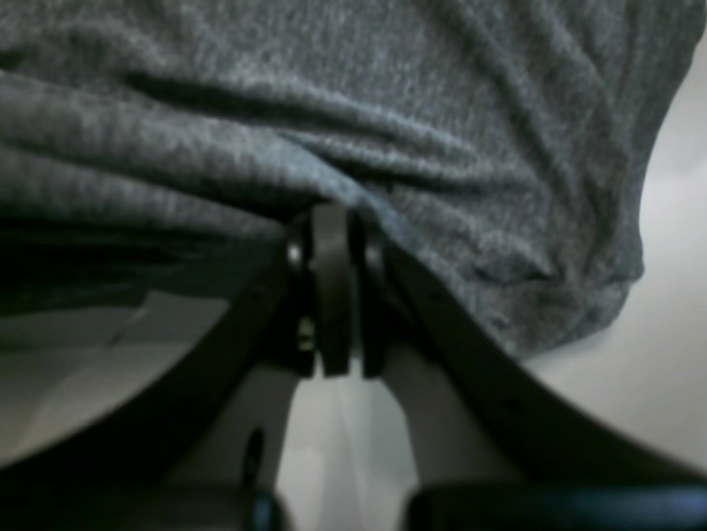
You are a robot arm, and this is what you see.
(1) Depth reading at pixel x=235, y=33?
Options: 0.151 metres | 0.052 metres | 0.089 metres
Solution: 0.151 metres
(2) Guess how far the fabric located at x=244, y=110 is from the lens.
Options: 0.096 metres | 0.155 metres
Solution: 0.155 metres
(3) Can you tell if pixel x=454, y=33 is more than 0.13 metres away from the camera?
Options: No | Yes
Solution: Yes
